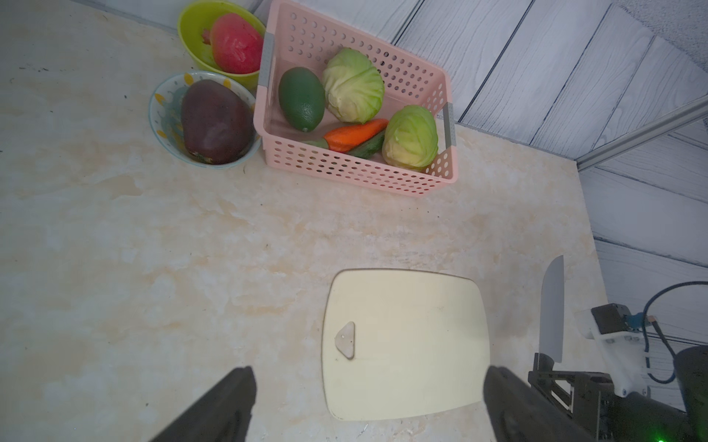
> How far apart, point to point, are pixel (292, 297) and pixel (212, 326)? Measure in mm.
Around 96mm, point to point.
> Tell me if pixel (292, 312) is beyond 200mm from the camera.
Yes.
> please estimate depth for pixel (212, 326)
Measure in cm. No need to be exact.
Maybe 29cm.
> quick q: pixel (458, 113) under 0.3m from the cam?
No.
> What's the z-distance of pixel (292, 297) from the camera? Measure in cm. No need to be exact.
The camera is 33cm from pixel (292, 297).
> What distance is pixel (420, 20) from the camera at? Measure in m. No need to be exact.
Somewhere near 0.39m.
